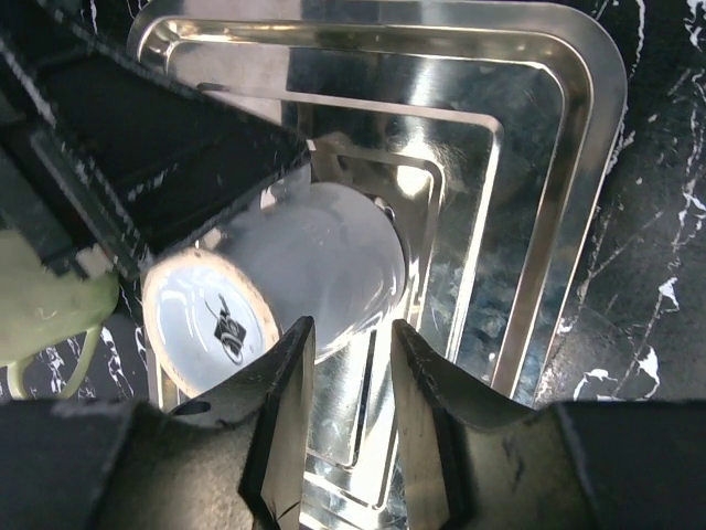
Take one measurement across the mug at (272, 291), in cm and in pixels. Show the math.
Real size ≈ 11.8 cm
Edge pixels: (160, 360), (390, 221)
Apparent size = √((390 - 160)² + (360 - 221)²) = 269 px
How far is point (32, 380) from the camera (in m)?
0.438
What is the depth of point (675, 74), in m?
0.153
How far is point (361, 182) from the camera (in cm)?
21.7
